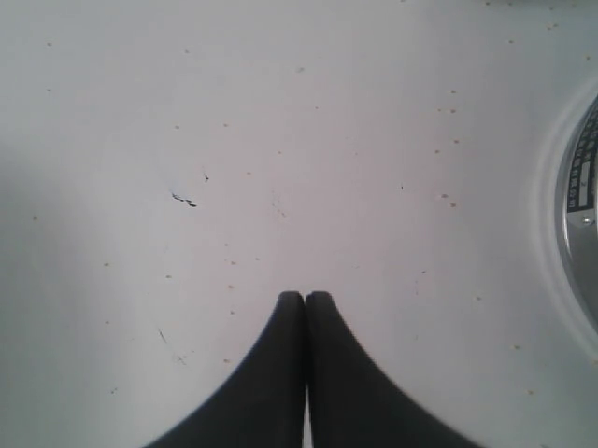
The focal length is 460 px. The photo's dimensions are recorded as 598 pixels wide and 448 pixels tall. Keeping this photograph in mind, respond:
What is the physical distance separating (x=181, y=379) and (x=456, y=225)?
16.0 cm

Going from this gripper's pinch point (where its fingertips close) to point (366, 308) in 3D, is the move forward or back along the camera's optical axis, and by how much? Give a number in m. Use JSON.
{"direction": "forward", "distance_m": 0.114}

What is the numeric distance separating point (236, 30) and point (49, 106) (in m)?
0.111

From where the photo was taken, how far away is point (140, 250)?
0.241 meters

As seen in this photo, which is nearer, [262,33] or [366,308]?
[366,308]

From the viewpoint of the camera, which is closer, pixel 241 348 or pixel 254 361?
pixel 254 361

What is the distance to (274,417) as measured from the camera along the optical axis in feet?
0.215

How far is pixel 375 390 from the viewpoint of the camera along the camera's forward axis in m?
0.073

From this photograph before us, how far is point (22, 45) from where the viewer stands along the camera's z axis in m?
0.260

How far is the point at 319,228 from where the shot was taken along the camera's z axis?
240mm

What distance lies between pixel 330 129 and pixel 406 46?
0.063m

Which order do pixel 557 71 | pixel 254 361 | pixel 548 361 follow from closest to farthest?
pixel 254 361 → pixel 548 361 → pixel 557 71

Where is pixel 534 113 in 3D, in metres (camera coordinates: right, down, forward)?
(0.126, -0.048, 0.246)

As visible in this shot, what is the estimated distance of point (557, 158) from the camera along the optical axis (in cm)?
24.2

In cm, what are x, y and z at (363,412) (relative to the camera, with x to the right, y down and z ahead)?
(1.0, 3.0, 6.7)

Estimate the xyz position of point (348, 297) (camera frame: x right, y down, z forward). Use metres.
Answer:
(0.026, 0.048, 0.235)

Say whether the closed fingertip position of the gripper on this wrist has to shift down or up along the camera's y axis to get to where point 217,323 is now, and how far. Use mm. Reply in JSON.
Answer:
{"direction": "down", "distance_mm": 29}

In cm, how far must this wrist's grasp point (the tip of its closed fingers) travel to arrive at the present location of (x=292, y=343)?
3.1

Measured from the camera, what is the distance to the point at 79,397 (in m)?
0.231

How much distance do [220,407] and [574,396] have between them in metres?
0.223

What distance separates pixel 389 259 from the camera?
0.237 meters

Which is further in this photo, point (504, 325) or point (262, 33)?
point (262, 33)

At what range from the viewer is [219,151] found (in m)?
0.248

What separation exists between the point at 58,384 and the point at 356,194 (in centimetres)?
17.8

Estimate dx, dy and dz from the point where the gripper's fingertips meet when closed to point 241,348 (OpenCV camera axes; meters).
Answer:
(-0.030, 0.041, 0.113)

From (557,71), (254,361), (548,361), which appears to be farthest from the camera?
(557,71)

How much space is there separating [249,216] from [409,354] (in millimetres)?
107
